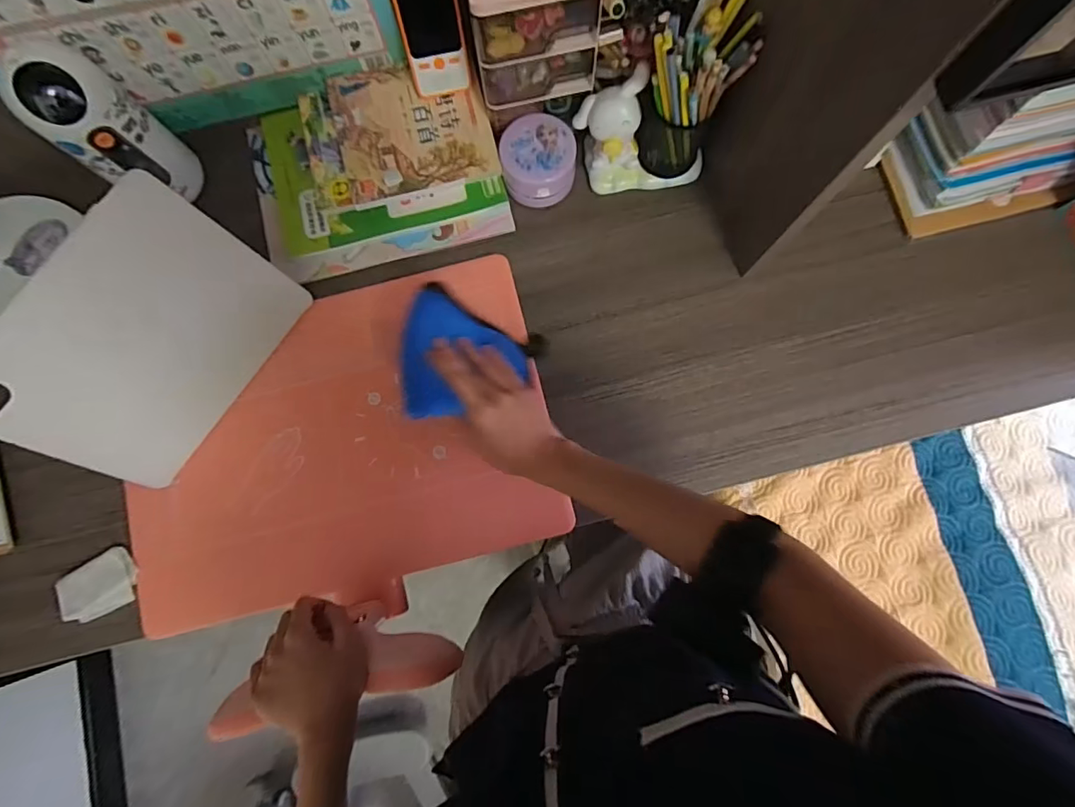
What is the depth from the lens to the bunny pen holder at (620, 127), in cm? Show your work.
Opposite edges: (603, 88), (665, 189)
Actual size parallel to the image plane ≈ 12.7 cm
Size in the image = √((665 - 603)² + (189 - 88)²) = 119 px
Focal length ≈ 510 px
Depth = focal length · actual size / size in the image = 510 · 12.7 / 119 = 54.4 cm
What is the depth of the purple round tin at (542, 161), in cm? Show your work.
Opposite edges: (537, 112), (537, 209)
Actual size parallel to the image plane ≈ 10.8 cm
Size in the image = 209 - 112 = 97 px
Depth = focal length · actual size / size in the image = 510 · 10.8 / 97 = 56.8 cm
